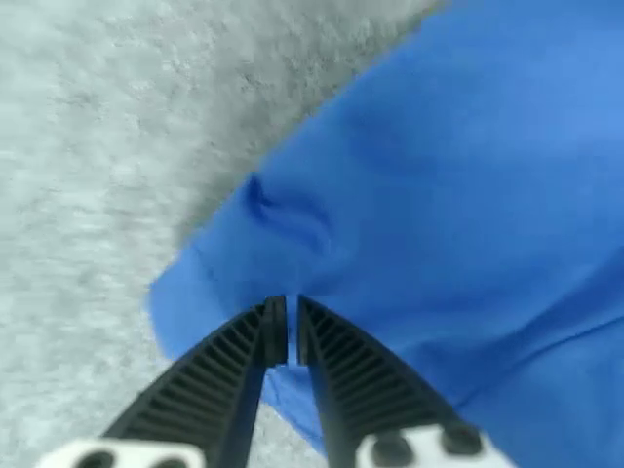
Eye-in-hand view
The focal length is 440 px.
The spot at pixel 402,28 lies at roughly 0.153m from the camera.
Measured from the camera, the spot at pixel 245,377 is 0.095m away.
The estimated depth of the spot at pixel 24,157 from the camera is 0.173m.
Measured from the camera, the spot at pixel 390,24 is 0.153m away.
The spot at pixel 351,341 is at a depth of 0.107m.
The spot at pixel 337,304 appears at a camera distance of 0.146m.
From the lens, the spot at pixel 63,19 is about 0.166m away.
